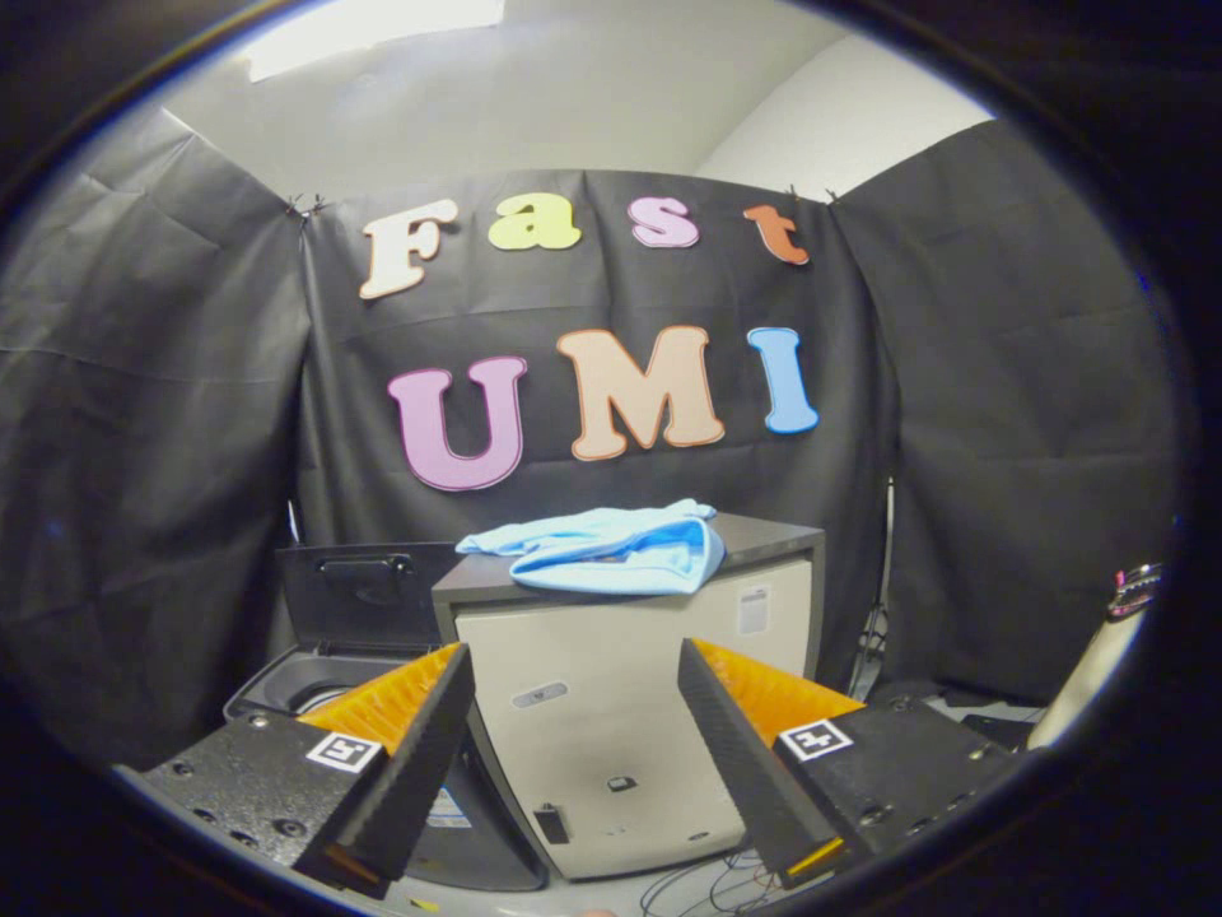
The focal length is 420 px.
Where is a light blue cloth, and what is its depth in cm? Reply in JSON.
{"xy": [618, 552], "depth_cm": 36.0}
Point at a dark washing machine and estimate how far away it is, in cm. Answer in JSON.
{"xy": [358, 587], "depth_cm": 57.8}
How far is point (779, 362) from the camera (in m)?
0.871
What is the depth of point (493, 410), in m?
0.807
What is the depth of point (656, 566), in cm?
32.9
